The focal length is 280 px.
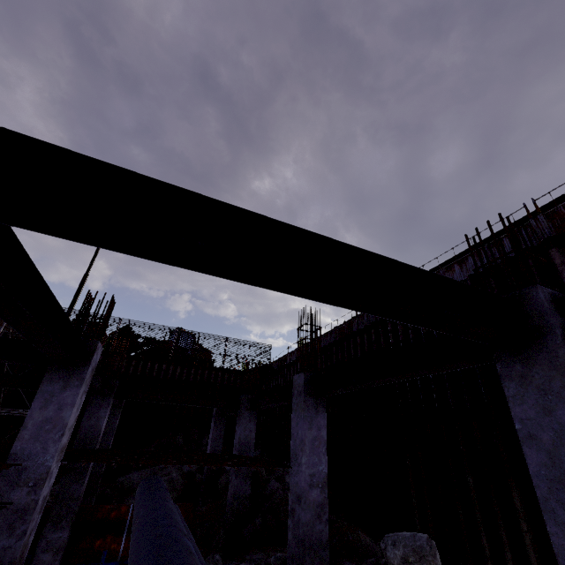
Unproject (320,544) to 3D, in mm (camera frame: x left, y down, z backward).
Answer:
(-721, 5031, -5430)

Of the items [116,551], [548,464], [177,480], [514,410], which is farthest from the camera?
[177,480]

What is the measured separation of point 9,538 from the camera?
3953mm

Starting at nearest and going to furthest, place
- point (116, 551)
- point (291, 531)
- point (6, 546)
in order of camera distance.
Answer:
point (6, 546) → point (291, 531) → point (116, 551)

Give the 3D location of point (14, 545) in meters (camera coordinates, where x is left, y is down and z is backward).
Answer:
(3.75, 3.67, -3.95)

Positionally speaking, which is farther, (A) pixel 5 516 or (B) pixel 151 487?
(B) pixel 151 487

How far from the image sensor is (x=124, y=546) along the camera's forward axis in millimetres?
8398

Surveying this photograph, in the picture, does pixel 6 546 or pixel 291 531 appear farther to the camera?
pixel 291 531

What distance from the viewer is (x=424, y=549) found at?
15.2 ft

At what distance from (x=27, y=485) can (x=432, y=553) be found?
646cm

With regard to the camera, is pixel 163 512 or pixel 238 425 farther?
pixel 238 425

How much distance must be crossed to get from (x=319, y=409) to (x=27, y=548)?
537cm

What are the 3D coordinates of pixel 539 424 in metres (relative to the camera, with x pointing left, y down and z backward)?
(-2.30, 1.26, -2.52)

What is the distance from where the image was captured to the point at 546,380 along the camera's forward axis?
2.55 meters

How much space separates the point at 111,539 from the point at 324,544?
707 centimetres

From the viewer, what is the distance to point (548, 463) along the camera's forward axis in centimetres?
240

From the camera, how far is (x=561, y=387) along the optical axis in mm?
2443

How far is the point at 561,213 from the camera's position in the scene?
8867 mm

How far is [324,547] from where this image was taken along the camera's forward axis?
5.43m

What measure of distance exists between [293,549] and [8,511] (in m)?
4.78

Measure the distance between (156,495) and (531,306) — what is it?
20.6 ft

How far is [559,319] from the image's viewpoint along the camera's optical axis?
269 centimetres

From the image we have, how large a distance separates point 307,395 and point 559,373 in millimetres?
4904
